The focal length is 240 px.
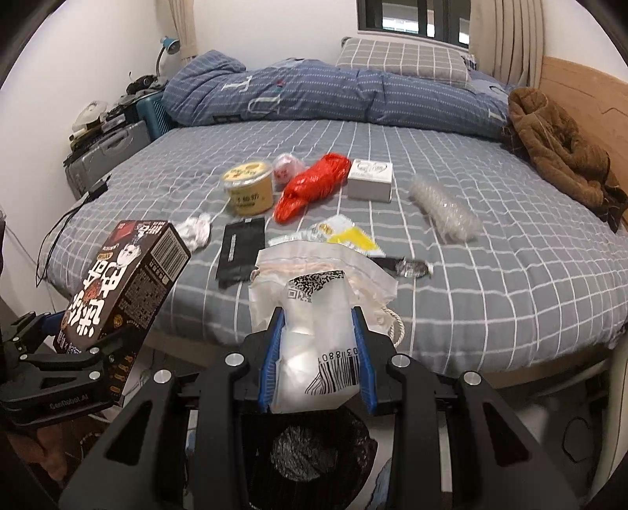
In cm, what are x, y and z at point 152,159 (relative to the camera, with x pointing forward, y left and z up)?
(67.6, 61.2, 35.3)

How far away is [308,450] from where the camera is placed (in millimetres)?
454

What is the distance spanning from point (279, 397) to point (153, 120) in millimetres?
1384

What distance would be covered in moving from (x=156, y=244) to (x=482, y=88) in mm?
1246

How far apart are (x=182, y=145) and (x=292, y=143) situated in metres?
0.479

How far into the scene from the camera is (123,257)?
14.8 cm

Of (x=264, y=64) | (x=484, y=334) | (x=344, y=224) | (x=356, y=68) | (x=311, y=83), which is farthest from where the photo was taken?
(x=264, y=64)

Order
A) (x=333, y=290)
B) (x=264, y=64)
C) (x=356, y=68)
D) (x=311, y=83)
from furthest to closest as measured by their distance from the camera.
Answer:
(x=264, y=64) → (x=356, y=68) → (x=311, y=83) → (x=333, y=290)

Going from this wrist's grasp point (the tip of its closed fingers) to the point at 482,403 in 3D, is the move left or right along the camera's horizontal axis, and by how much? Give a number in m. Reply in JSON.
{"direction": "right", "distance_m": 0.048}

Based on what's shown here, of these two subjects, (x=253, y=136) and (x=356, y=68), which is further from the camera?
(x=356, y=68)

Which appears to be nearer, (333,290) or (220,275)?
(333,290)

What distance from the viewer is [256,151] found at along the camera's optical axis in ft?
1.962

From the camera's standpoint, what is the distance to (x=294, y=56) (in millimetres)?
1016

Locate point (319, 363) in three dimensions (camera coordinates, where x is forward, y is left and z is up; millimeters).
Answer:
(106, 0, -50)

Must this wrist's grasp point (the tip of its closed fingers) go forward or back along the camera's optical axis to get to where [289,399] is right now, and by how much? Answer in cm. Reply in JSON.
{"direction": "back", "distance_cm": 3.2}

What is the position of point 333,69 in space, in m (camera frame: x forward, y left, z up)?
(0.742, -0.054, 0.732)

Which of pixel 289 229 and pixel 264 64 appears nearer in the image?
pixel 289 229

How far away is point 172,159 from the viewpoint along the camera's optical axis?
0.630 metres

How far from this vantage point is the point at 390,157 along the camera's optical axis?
53.8cm

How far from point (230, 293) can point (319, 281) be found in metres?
0.169

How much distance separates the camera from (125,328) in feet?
0.400

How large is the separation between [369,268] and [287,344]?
0.266 ft

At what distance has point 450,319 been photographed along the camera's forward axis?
0.230 metres

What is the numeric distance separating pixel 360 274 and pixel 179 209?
0.374m

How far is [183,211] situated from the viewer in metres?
0.376

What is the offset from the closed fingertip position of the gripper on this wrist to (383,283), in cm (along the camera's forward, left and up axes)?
(3.9, -4.4, 1.7)

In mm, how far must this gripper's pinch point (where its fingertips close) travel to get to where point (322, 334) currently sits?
15
